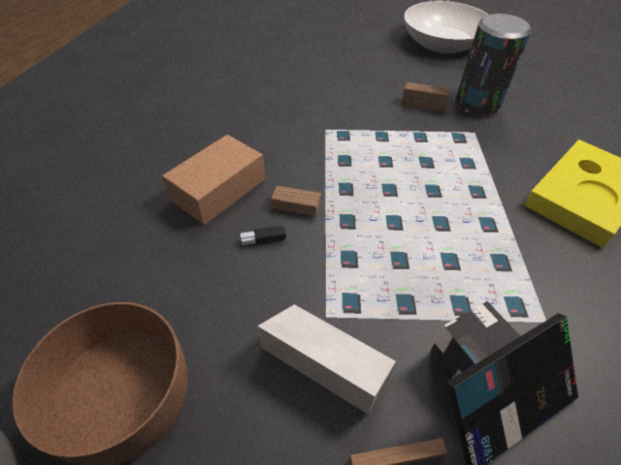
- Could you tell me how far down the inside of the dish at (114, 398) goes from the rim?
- 1.8 inches
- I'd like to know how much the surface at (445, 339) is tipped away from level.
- 90°
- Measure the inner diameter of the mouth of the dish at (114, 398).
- 4.5 inches
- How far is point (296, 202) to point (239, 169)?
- 3.0 inches
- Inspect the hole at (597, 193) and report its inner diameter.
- 1.7 inches
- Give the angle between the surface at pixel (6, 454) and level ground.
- 83°
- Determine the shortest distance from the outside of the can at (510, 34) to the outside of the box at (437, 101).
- 0.6 inches
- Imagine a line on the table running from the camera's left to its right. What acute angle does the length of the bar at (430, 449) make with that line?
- 10°
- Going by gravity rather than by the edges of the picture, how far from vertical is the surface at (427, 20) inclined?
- 48°
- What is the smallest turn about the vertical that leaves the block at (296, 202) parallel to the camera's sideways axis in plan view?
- 13°
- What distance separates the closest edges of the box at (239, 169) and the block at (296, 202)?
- 1.2 inches
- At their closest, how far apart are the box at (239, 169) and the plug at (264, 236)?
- 1.8 inches
